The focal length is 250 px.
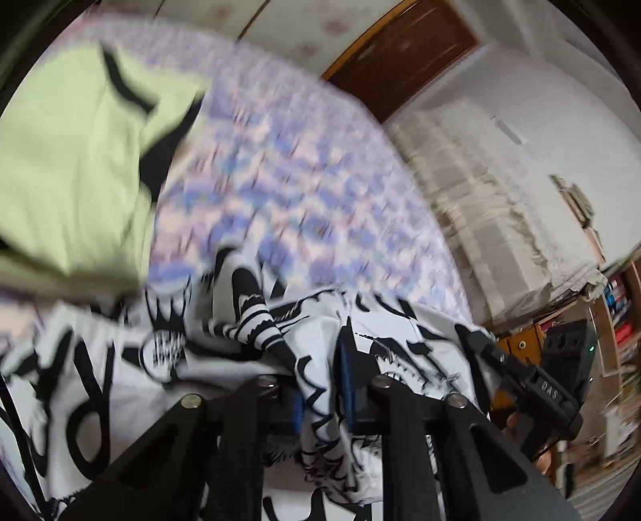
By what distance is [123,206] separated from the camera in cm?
10.1

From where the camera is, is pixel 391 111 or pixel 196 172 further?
pixel 391 111

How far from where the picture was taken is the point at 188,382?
0.138 metres

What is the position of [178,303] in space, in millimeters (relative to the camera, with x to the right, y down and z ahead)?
(-106, 24, 163)

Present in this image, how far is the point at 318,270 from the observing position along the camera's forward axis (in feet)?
0.985

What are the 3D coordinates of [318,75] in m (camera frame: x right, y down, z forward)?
(-0.002, -1.437, 1.391)

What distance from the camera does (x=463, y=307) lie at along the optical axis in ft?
1.850

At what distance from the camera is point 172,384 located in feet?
0.440

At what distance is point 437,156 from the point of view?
4.037ft

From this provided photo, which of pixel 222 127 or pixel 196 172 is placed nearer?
pixel 196 172

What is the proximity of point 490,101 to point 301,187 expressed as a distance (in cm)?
211.2

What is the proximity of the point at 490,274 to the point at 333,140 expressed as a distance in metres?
0.910

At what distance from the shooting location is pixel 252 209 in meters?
0.280

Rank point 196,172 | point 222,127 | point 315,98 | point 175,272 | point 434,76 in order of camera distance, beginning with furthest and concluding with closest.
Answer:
1. point 434,76
2. point 315,98
3. point 222,127
4. point 196,172
5. point 175,272

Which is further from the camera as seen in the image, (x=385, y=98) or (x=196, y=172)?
(x=385, y=98)

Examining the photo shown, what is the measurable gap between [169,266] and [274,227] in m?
0.134

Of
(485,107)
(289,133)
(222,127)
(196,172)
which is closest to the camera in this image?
(196,172)

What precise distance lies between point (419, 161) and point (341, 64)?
95.3 cm

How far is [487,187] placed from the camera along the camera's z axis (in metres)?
1.030

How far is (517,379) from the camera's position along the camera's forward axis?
0.151 m

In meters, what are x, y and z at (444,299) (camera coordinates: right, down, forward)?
(0.286, 0.064, 0.507)

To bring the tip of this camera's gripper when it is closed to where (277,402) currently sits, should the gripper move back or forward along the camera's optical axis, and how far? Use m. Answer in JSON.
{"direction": "back", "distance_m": 0.058}

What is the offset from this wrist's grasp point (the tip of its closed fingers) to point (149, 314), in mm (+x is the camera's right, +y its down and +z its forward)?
(-122, -4, 16)

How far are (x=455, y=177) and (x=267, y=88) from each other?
1072 mm

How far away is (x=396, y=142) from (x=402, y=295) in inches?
57.60

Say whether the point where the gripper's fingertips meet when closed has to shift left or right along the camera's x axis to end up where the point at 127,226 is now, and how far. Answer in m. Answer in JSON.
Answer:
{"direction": "left", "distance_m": 0.100}

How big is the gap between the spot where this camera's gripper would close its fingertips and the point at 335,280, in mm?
183
